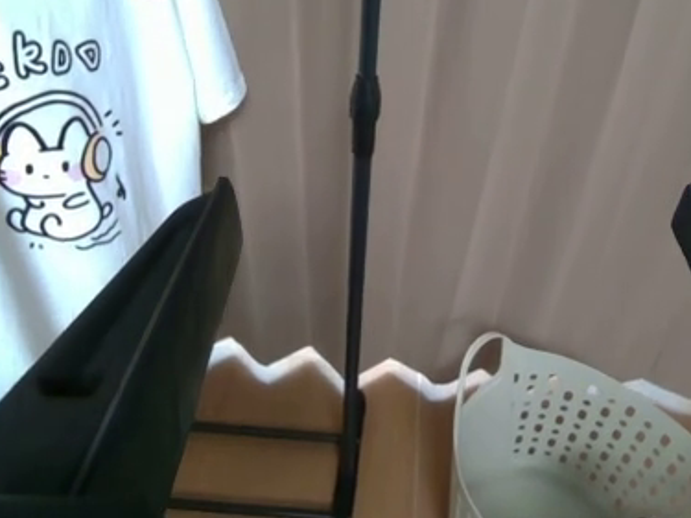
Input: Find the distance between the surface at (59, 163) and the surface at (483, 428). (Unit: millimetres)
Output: 781 mm
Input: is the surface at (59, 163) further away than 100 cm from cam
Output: nope
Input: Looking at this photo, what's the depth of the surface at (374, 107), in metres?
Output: 0.63 m
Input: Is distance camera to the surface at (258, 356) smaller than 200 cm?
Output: yep
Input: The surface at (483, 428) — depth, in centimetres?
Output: 105 cm
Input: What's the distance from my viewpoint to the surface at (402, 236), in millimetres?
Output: 1137 mm
